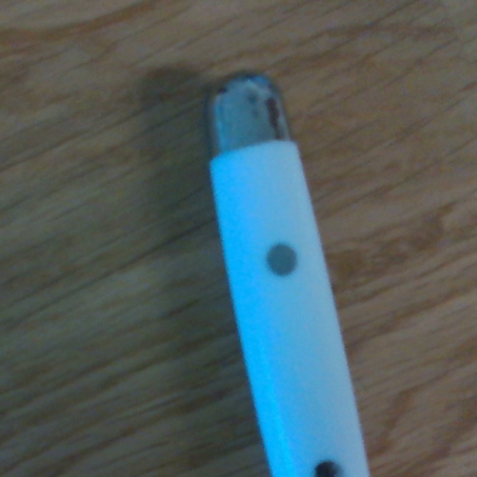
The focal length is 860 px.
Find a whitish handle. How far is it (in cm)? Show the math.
Location: (273, 250)
Opposite edges: (251, 384), (346, 364)
Size in the image = √((346 − 251)² + (384 − 364)²) = 97 px
Real size ≈ 1.4 cm
Depth = focal length × real size / size in the image = 860 × 1.4 / 97 = 12.4 cm
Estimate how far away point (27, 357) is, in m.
0.133
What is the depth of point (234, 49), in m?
0.139
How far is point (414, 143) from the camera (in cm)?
13.9
